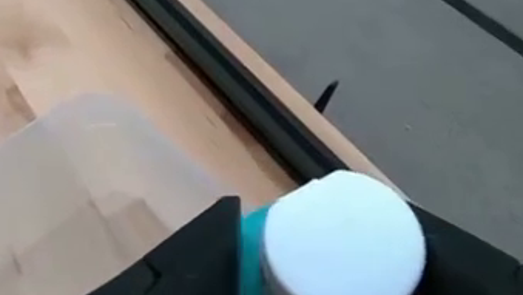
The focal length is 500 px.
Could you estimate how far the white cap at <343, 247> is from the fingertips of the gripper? 2.4 centimetres
